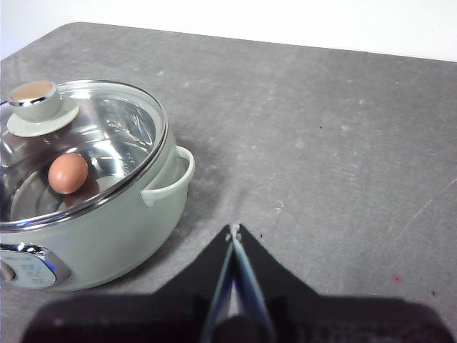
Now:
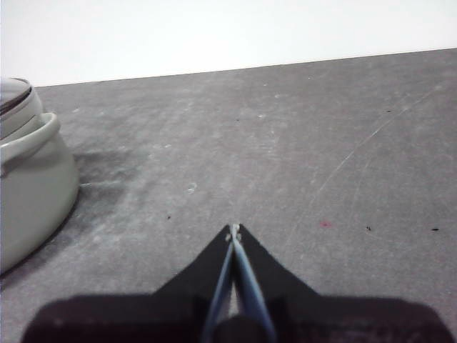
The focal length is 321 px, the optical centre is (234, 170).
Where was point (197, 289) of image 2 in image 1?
on the gripper
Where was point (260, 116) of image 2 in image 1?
[343, 128]
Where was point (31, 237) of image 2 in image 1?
[160, 242]
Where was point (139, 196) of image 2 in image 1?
[234, 205]
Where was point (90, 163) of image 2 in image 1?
hidden
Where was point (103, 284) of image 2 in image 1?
hidden
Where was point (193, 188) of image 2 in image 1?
[281, 207]
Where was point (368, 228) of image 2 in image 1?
[433, 293]
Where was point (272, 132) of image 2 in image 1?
[355, 154]
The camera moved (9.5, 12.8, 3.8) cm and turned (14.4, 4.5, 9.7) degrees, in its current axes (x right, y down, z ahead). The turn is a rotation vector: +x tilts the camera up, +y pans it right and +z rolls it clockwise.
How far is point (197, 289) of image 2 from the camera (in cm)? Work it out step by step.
Match in image 1: it moves with the camera, so can't triangulate
Estimated depth: about 8.0 cm
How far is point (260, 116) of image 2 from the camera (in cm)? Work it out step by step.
Match in image 1: (343, 128)
Lens distortion: small
With the camera's turn undone = (343, 128) rotated by (-14.4, -4.5, -9.7) degrees = (313, 194)
Disparity in y = 194 - 116 = 78 px
Pixels from centre = 194 - 170 = 24 px
Depth = (focal length * move down - pixels from centre * move ahead) / disparity = (321 * 12.8 - 24 * 3.8) / 78 = (4108.8 - 91.2) / 78 = 4017.6 / 78 = 51.5 cm
